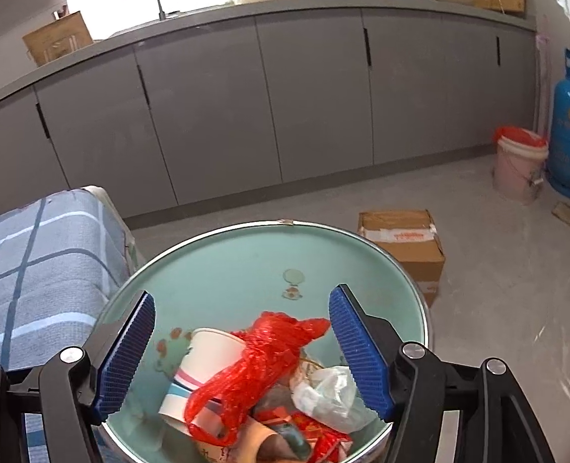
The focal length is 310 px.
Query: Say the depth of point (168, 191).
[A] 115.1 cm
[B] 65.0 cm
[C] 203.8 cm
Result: [A] 115.1 cm
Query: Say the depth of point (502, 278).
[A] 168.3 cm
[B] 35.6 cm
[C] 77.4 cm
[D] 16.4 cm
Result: [C] 77.4 cm
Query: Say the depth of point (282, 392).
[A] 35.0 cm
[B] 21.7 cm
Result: [B] 21.7 cm
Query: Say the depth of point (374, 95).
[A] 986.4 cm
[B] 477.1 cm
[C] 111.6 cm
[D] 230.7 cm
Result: [C] 111.6 cm
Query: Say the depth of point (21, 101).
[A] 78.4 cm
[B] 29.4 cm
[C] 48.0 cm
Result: [A] 78.4 cm
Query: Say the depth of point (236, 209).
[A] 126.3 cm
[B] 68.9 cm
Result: [A] 126.3 cm
